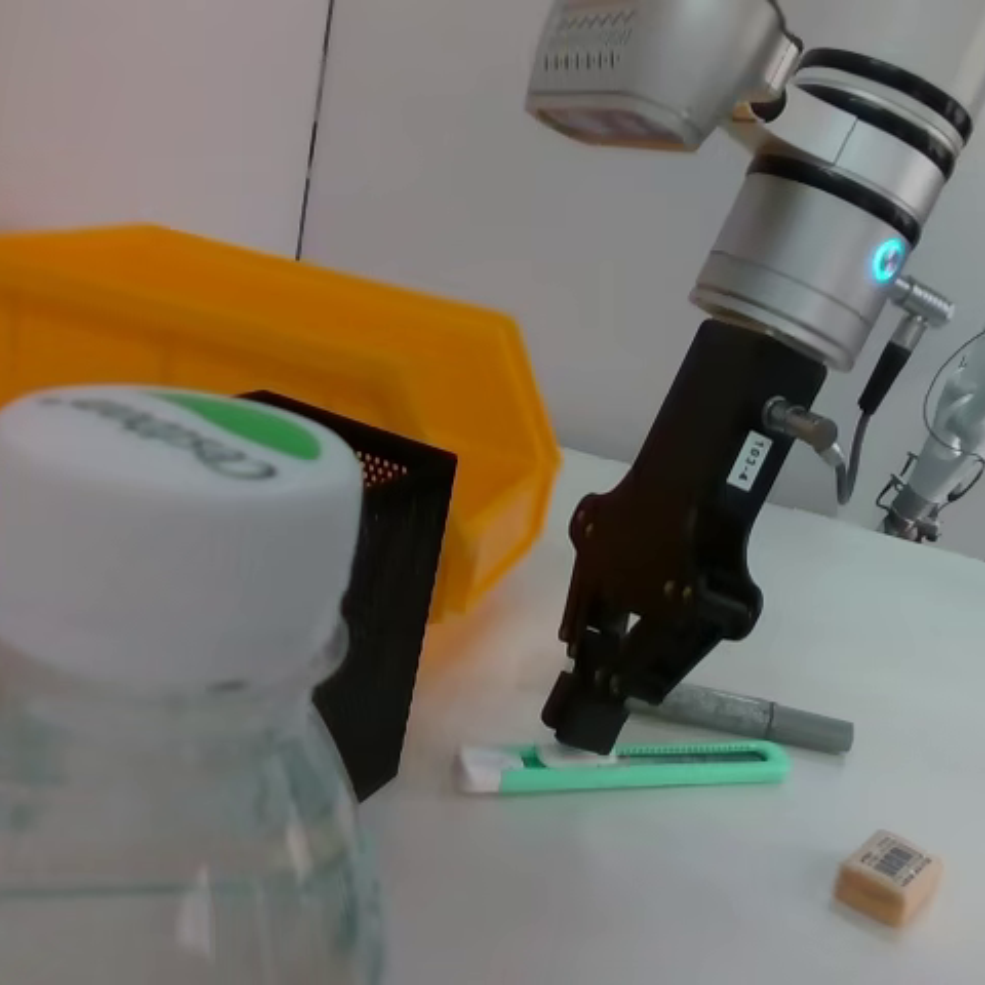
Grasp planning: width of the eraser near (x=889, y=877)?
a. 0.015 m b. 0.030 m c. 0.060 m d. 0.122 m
b. 0.030 m

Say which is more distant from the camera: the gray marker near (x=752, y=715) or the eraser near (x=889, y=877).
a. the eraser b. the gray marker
b. the gray marker

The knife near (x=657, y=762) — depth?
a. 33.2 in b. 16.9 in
b. 16.9 in

